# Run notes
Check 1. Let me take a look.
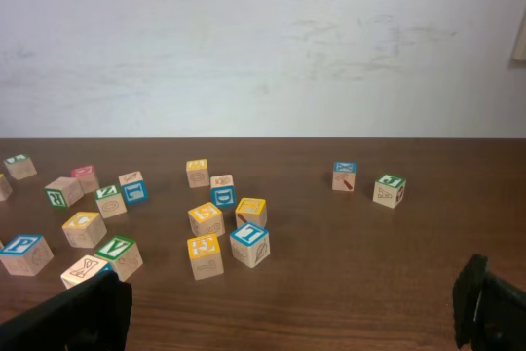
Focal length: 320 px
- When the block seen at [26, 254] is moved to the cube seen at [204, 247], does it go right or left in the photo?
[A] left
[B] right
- B
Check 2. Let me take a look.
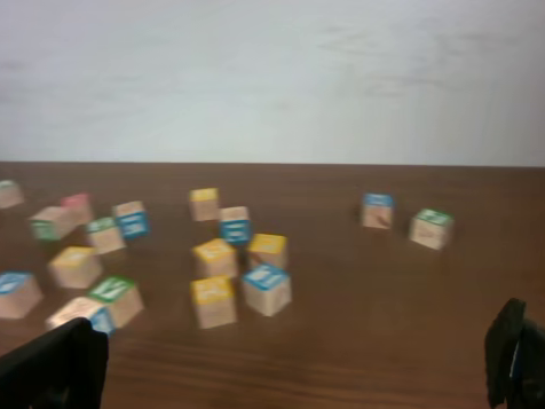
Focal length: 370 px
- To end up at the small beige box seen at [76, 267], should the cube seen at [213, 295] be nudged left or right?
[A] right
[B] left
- B
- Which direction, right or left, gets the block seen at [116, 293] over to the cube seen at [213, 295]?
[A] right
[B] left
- A
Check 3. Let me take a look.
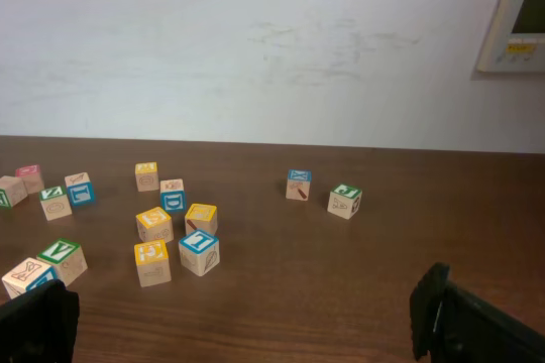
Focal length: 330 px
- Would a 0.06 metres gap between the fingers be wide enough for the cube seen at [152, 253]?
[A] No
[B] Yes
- B
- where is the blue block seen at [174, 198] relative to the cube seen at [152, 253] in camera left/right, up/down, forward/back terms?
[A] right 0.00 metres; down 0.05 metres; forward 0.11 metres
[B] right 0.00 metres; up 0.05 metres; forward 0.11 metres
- B
